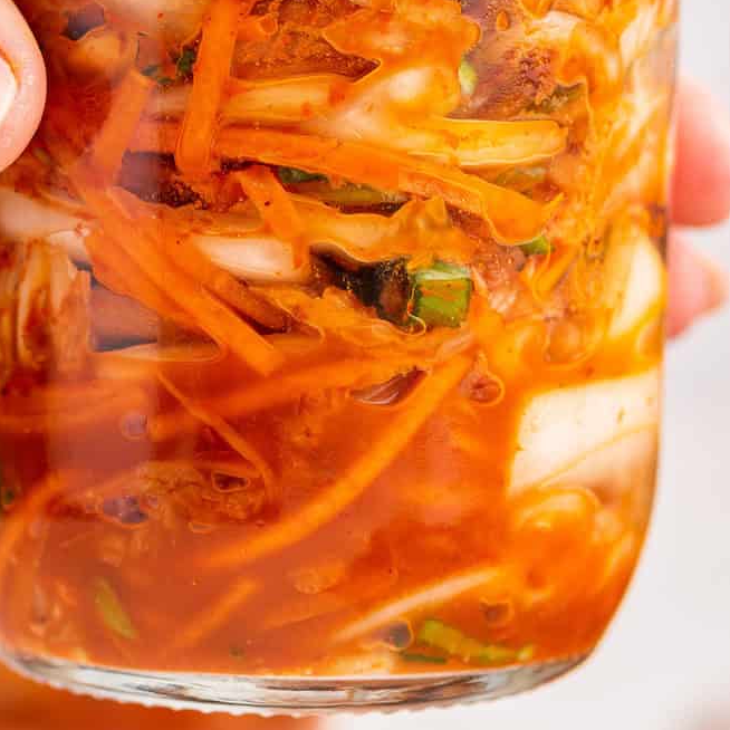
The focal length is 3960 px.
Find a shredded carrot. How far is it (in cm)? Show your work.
Location: (387, 173)
Endpoints: (219, 130), (545, 213)
Size in pixels = √((545 − 219)² + (213 − 130)²) = 336 px
Actual size ≈ 3.6 cm
Distance from the camera = focal length × actual size ÷ size in pixels = 3960 × 3.6 ÷ 336 = 42.4 cm
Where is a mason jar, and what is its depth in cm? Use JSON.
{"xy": [311, 87], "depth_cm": 42.0}
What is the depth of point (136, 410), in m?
0.44
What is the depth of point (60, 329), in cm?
44.2
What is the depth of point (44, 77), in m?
0.44
